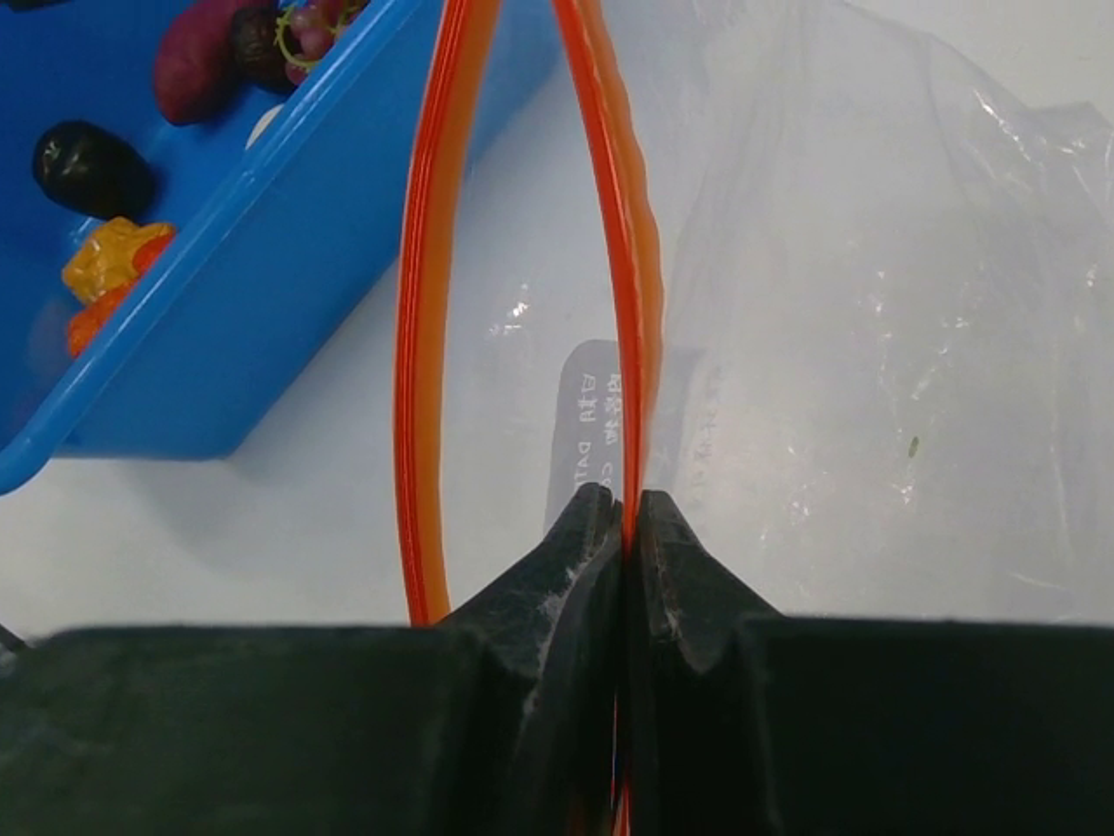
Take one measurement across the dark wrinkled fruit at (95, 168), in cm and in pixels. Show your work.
Actual size: about 5.7 cm
Edges: (75, 210), (113, 134)
Size in pixels = sqrt((113 - 75)^2 + (210 - 134)^2) = 85 px
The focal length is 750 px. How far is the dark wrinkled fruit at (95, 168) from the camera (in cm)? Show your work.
Distance from the camera = focal length * actual size / size in pixels = 750 * 5.7 / 85 = 50.3 cm
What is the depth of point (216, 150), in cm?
50.9
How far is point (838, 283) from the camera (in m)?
0.347
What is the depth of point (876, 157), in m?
0.355
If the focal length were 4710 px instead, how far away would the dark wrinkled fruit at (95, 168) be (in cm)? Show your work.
Distance from the camera = focal length * actual size / size in pixels = 4710 * 5.7 / 85 = 315.8 cm
